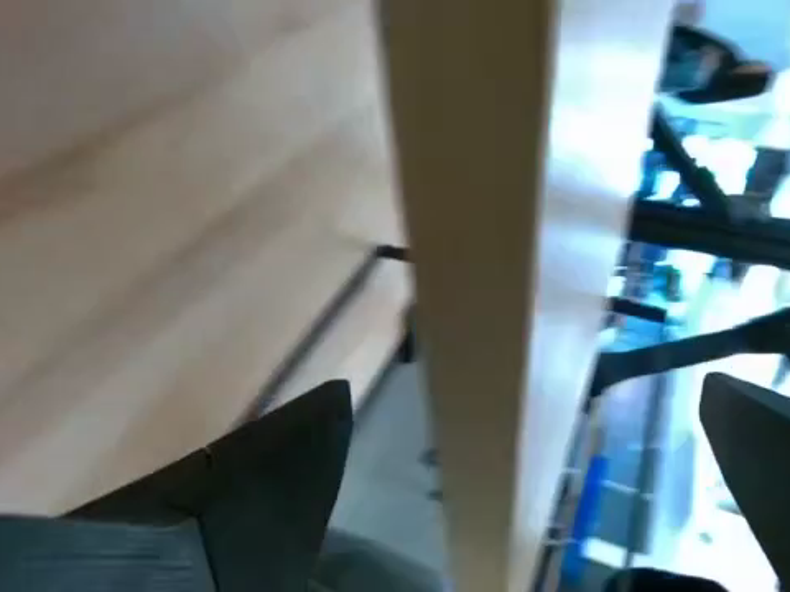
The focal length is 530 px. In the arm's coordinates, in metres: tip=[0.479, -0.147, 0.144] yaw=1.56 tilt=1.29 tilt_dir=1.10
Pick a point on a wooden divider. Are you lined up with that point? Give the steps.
Wooden divider: at (170, 211)
Where the gripper would land if lowered straight down: (16, 262)
Offset right in the image ≈ 0.047 m
Offset up in the image ≈ -0.014 m (as if seen from straight overhead; perspective puts the point's pixel above the landing spot)
Image right, in the arm's axes = (cos(yaw), sin(yaw)) = (cos(1.56), sin(1.56)) = (0.011, 1.000)
Image up, in the arm's axes = (-sin(yaw), cos(yaw)) = (-1.000, 0.011)
Move = offset right × image right + offset up × image up = 0.047 × (0.011, 1.000) + (-0.014) × (-1.000, 0.011) = (0.015, 0.047) m
Goal = tip + move = (0.479, -0.147) + (0.015, 0.047) = (0.494, -0.100) m
Distance to move = √(0.015² + 0.047²) = 0.049 m
Lined up (within 0.02 m)? 0.049 ≥ 0.02, so no
